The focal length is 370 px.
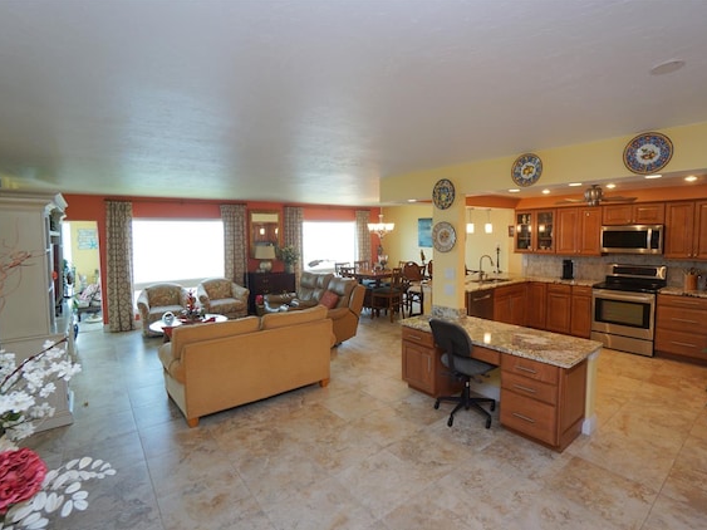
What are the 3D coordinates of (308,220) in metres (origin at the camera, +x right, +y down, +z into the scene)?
(-1.19, -1.18, 9.91)

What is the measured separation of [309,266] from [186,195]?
3.69 m

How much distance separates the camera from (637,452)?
289cm

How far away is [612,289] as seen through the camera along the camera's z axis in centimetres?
536

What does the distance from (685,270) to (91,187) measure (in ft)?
29.7

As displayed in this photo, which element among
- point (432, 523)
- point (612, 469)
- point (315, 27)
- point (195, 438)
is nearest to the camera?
point (315, 27)

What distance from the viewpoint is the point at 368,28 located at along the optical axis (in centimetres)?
140

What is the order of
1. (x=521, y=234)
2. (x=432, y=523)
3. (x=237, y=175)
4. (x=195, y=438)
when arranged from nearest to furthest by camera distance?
1. (x=432, y=523)
2. (x=195, y=438)
3. (x=237, y=175)
4. (x=521, y=234)

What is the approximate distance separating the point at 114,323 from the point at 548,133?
770 centimetres

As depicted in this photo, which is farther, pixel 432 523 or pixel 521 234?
pixel 521 234

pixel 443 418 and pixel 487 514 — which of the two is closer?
pixel 487 514

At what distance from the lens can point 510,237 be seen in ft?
23.3

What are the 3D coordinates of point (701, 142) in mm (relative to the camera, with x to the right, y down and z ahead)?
(2391, -841, 2434)

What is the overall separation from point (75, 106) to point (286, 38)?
5.40 feet

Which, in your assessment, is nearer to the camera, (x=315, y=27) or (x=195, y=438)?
(x=315, y=27)

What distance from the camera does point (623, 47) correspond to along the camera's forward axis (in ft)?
4.90

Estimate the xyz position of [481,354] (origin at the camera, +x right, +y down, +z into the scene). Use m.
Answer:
(1.18, 0.83, 3.37)

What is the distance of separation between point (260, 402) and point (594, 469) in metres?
3.13

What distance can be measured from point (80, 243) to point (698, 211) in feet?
38.5

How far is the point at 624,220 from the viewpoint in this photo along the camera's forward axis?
5419mm

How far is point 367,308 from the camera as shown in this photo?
846cm

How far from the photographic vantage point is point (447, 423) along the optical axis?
135 inches

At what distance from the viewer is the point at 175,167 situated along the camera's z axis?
424cm
